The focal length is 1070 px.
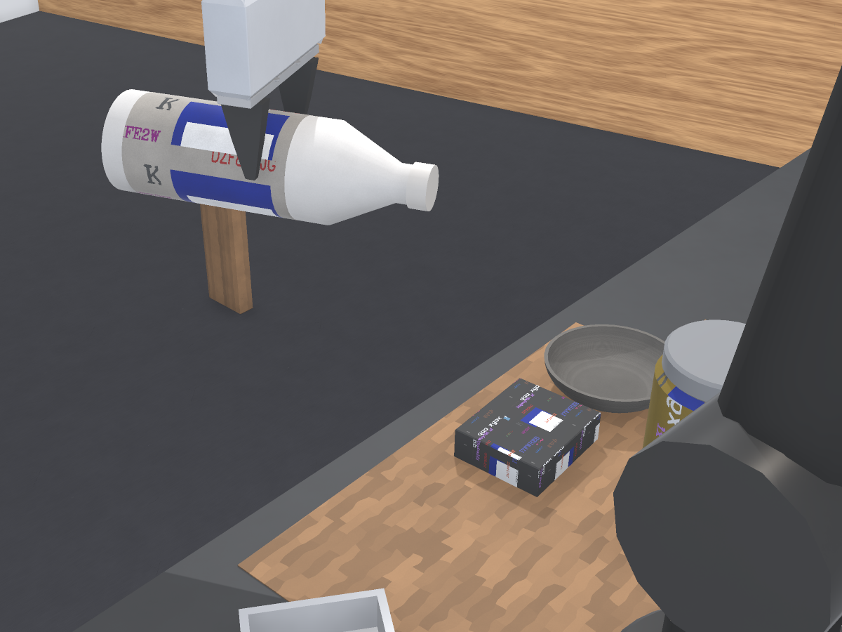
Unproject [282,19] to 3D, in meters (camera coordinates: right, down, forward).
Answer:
(-0.084, -0.179, 0.645)

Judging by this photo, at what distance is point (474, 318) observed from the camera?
246.9 cm

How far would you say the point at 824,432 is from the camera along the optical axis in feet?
1.410

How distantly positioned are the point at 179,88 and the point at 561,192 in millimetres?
1505

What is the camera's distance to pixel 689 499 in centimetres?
46.8

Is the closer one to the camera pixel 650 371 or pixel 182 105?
pixel 182 105

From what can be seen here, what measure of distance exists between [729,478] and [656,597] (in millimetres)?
90

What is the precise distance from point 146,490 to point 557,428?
1.312 meters

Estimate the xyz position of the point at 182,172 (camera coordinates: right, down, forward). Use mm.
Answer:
(-155, -93, 694)

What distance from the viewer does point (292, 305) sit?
2505 millimetres

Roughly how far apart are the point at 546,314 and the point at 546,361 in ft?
5.369

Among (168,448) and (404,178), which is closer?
(404,178)

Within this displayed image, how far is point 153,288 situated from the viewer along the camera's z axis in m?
2.562

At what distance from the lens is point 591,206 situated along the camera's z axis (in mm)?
2995

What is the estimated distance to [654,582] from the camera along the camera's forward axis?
503 mm

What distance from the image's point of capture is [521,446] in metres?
0.776

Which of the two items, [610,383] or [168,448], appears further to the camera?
[168,448]

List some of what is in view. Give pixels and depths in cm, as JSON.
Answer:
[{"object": "bowl", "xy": [605, 366], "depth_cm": 90.8}, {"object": "box", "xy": [527, 436], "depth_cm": 78.7}]
